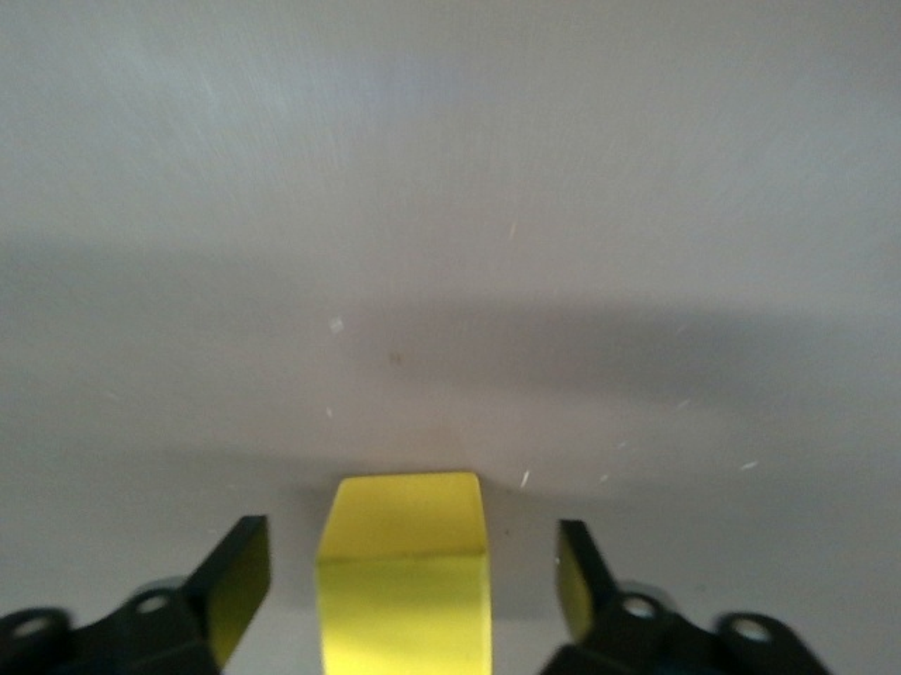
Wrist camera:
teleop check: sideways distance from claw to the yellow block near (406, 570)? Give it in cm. left by 0.2
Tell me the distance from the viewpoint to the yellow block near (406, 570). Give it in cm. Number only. 14.3
